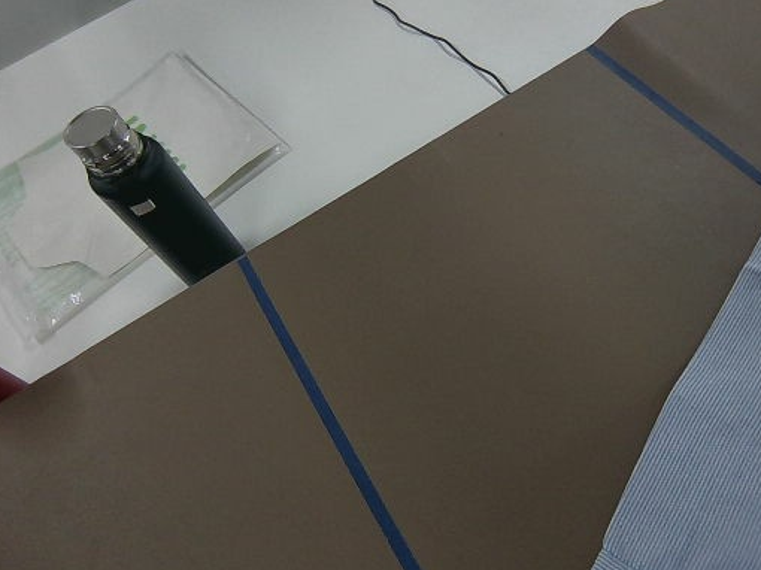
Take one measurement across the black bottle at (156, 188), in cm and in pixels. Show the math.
True span ≈ 6.7 cm
Edges: (124, 221), (178, 167)
Span in the image = √((178 − 124)² + (221 − 167)²) = 76 px
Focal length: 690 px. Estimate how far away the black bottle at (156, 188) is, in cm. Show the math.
Distance = focal length × true span / span in the image = 690 × 6.7 / 76 = 60.8 cm
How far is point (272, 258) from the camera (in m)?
0.629
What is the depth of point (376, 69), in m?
0.900
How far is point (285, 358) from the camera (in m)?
0.572
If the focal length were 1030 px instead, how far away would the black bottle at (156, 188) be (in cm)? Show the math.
Distance = focal length × true span / span in the image = 1030 × 6.7 / 76 = 90.8 cm
